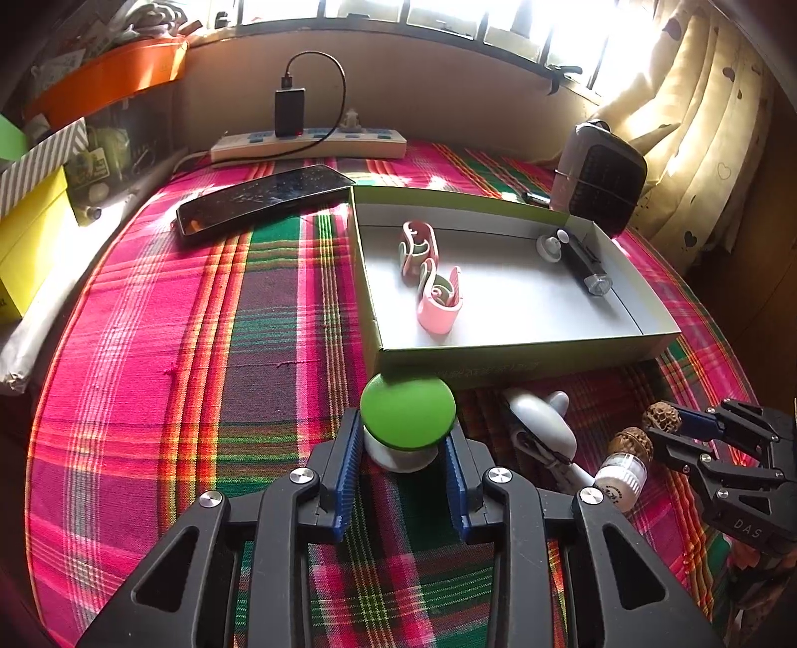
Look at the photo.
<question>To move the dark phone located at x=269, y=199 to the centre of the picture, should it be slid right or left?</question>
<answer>right</answer>
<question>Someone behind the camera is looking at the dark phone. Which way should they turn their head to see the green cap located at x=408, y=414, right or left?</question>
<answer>right</answer>
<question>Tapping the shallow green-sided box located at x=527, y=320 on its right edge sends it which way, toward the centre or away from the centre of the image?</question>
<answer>toward the centre</answer>
